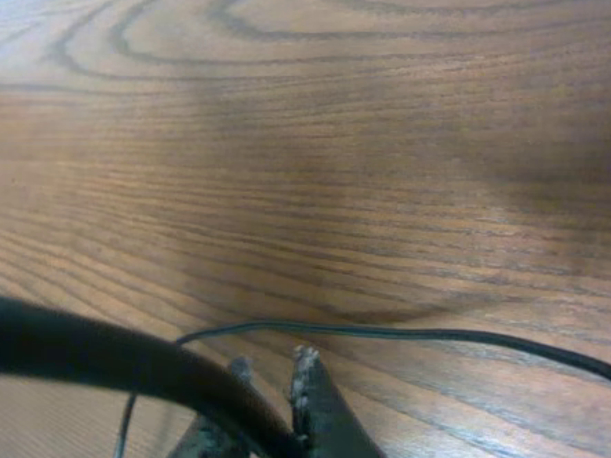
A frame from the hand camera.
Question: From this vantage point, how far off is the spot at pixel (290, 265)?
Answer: 246 millimetres.

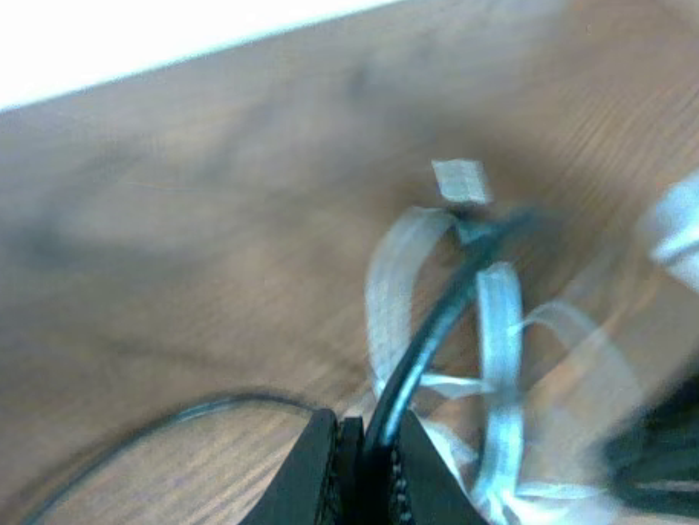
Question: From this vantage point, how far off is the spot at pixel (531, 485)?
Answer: 278 millimetres.

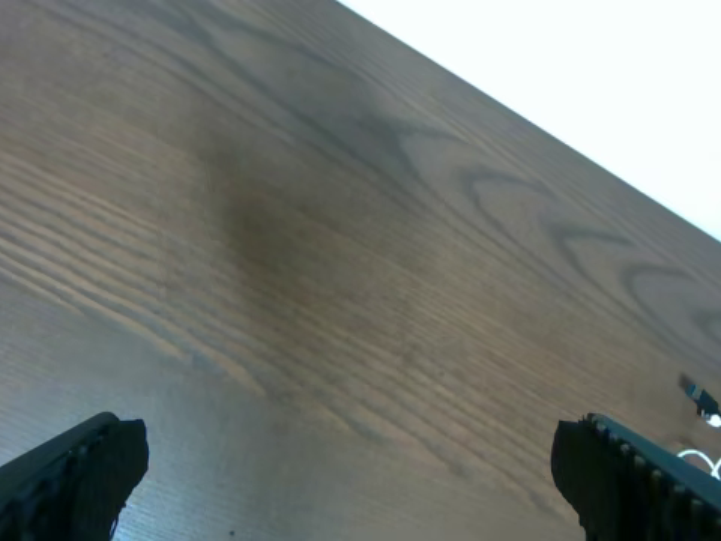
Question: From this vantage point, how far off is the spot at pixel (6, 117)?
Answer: 340 millimetres.

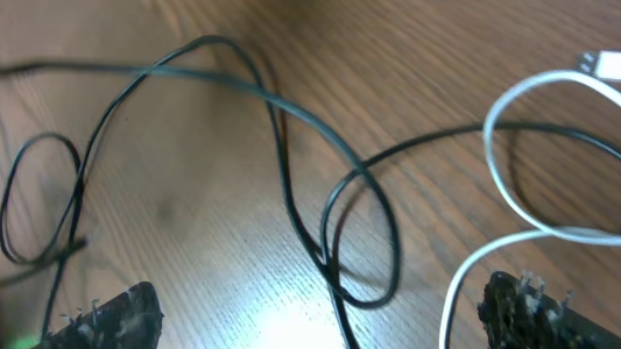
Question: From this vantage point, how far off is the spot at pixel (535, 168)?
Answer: 212 millimetres.

